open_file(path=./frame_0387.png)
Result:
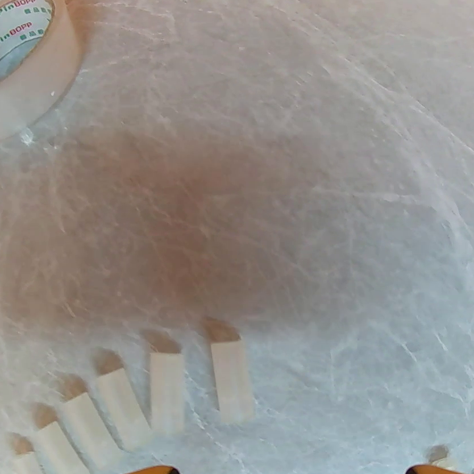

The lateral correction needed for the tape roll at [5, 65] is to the left.
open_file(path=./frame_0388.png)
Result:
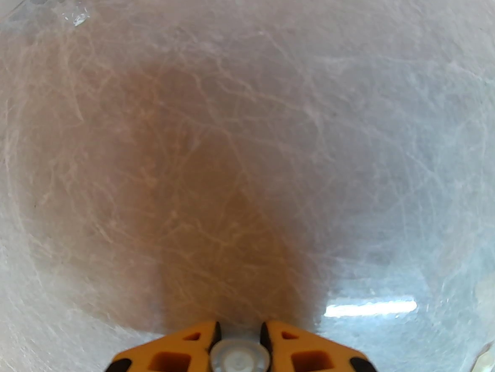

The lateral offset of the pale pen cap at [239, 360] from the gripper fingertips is 0.5 cm right.
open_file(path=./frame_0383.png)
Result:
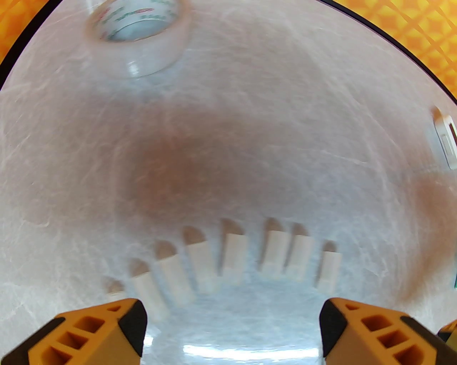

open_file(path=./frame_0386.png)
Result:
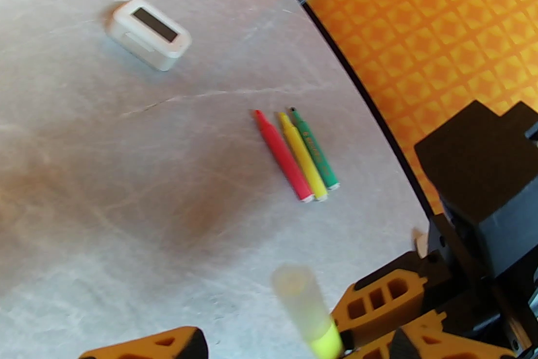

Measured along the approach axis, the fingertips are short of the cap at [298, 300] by 1.7 cm.
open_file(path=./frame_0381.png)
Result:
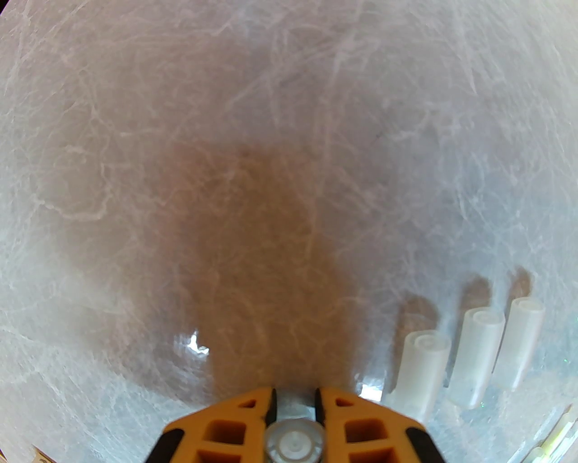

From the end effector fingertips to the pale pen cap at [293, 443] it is 3.2 cm.
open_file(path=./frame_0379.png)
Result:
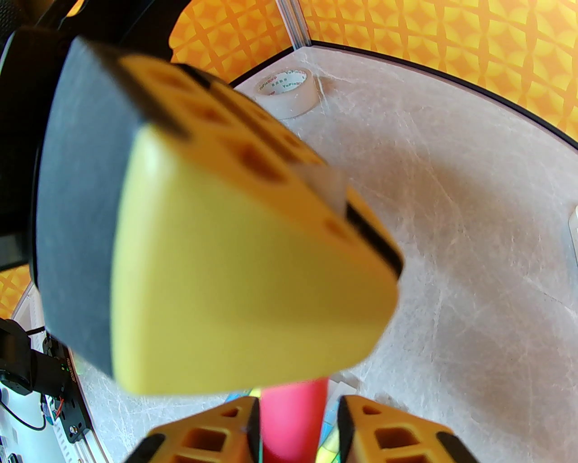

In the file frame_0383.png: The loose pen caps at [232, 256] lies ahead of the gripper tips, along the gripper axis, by 7.2 cm.
